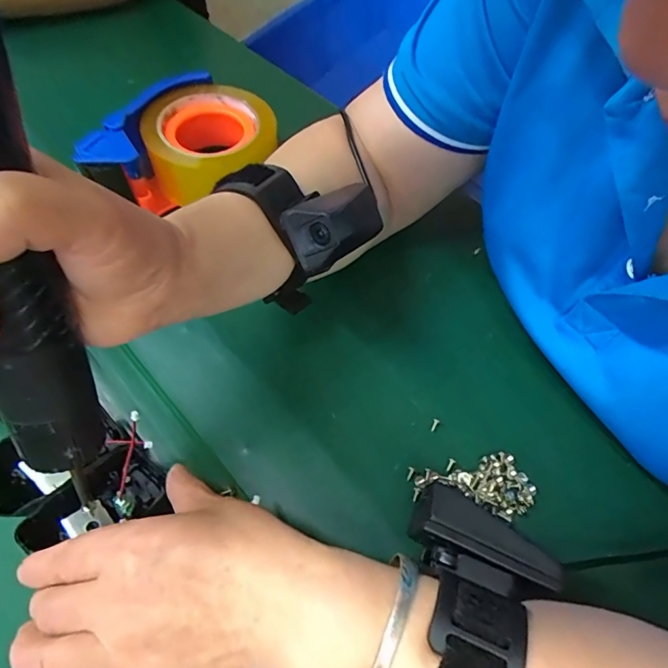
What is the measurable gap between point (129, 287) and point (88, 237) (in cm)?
3.1

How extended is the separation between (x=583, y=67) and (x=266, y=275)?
177mm

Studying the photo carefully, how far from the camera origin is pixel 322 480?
27.0cm

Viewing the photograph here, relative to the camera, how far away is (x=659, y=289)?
195 millimetres

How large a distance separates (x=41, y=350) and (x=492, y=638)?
0.196m

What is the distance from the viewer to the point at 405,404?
11.84 inches

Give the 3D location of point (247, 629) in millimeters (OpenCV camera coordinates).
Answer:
(-33, 114, 173)

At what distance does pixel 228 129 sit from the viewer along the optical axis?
39.9 cm

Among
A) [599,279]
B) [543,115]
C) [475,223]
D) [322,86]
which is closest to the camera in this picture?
[543,115]

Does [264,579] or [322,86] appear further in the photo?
[322,86]

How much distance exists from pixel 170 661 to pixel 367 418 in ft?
0.540

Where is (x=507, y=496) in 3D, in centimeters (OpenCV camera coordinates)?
(10.2, 9.6, 26.3)

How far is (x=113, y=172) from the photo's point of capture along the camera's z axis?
32.2 centimetres

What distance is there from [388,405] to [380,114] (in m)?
0.195

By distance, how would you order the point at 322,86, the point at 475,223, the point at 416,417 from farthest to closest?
the point at 322,86, the point at 475,223, the point at 416,417

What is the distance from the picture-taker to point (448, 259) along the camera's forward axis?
36.2cm

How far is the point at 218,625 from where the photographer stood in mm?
174

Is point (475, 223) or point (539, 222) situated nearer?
point (539, 222)

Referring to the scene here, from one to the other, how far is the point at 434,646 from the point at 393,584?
25mm

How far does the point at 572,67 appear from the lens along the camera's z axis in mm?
204

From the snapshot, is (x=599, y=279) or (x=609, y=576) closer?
(x=609, y=576)

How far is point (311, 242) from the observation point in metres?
0.215

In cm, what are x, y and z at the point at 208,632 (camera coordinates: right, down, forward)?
(-4.9, 11.6, 17.4)
